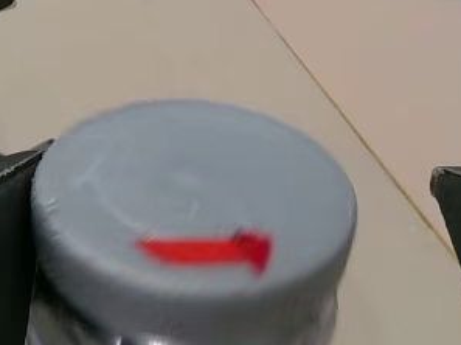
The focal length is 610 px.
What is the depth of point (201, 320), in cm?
7.4
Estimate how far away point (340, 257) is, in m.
0.08
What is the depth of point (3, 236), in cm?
7.9
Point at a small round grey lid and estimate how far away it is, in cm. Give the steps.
Pixel: (155, 193)
Endpoints: (33, 200), (349, 244)
Size in the image = √((349 - 33)² + (244 - 200)²) = 319 px
True size ≈ 4.3 cm
Depth = focal length · true size / size in the image = 610 · 4.3 / 319 = 8.2 cm
